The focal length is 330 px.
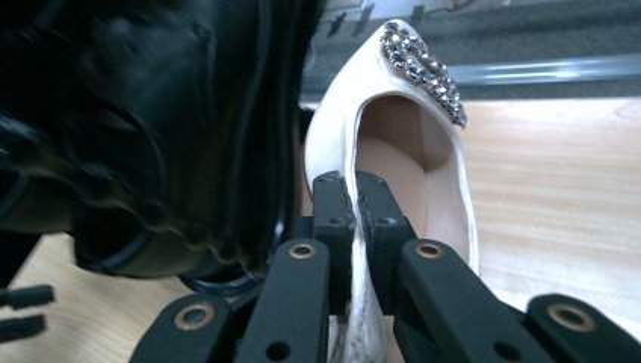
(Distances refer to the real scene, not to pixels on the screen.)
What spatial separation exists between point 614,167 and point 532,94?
0.93m

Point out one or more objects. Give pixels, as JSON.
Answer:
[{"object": "jewelled toe ornament", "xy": [424, 67]}]

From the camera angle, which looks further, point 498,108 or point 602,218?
point 498,108

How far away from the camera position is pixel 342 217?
0.273ft

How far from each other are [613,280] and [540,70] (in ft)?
3.55

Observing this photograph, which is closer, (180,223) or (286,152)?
(180,223)

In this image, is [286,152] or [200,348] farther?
[286,152]

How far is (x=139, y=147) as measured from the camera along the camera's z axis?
170 millimetres

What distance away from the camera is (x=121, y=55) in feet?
0.56

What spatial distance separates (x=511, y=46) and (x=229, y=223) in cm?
131.2

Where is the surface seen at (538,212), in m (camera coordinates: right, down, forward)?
(0.185, 0.027, 0.276)

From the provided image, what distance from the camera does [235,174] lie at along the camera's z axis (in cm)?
21.2

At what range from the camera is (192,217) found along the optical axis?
0.19 metres

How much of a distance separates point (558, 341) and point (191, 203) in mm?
178

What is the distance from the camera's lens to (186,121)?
185 millimetres

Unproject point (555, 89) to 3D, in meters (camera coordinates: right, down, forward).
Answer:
(0.742, -0.287, 1.026)

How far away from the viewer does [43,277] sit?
49.8cm

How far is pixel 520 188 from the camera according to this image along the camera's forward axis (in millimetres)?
291
